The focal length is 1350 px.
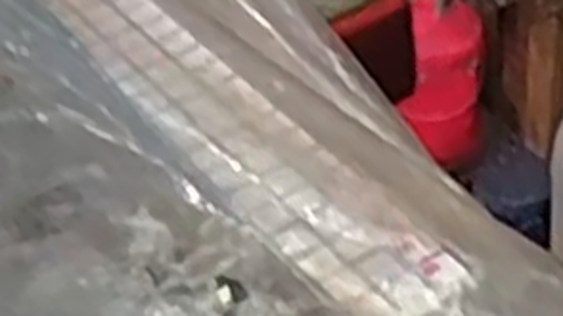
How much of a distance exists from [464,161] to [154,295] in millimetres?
1183

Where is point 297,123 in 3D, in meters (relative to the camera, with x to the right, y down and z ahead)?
(0.004, -0.009, 0.348)

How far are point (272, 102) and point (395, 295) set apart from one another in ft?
0.26

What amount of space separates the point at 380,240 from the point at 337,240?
10mm

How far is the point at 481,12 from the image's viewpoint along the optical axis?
4.519ft

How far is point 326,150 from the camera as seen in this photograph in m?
0.34

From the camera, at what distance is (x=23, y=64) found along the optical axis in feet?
1.26

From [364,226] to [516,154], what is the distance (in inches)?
46.59

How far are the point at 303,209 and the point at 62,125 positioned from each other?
78 millimetres

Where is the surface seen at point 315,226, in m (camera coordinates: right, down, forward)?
(0.008, 0.016, 0.316)

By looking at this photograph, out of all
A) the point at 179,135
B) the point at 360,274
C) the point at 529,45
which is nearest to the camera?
the point at 360,274

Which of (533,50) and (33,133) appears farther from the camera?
(533,50)

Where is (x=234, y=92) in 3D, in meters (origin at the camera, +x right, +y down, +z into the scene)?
(-0.012, -0.017, 0.361)

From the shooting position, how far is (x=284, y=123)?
0.35 meters

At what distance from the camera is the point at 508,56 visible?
1.39 metres

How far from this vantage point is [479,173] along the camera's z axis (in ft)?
4.83

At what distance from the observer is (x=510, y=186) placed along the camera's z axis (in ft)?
4.86

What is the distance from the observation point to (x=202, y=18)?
392 mm

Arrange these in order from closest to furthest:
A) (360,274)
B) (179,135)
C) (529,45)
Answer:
(360,274), (179,135), (529,45)

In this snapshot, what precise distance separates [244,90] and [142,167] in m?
0.04

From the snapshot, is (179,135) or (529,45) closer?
(179,135)

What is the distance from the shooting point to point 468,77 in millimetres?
1419

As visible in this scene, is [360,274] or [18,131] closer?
[360,274]
